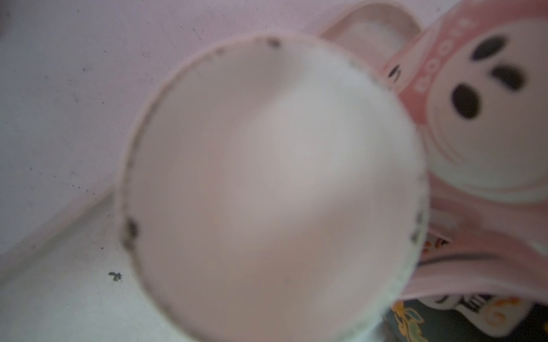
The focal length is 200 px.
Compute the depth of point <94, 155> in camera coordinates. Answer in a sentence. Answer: The estimated depth of point <94, 155> from the camera is 132 mm.
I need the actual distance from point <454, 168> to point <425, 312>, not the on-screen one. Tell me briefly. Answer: The distance separating point <454, 168> and point <425, 312> is roughly 88 mm.
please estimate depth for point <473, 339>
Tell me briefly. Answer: The distance between the lens and point <473, 339> is 77 mm.
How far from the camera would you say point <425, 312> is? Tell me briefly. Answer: Point <425, 312> appears at a camera distance of 98 mm.
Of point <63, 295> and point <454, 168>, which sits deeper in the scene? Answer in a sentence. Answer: Between point <63, 295> and point <454, 168>, the object deeper in the scene is point <63, 295>.
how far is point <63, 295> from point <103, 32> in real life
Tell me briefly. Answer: As the crow flies, point <103, 32> to point <63, 295> is 163 mm.
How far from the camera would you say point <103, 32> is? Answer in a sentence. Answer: The estimated depth of point <103, 32> from the camera is 130 mm.
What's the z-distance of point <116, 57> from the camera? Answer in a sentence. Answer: As far as I can tell, point <116, 57> is 131 mm from the camera.
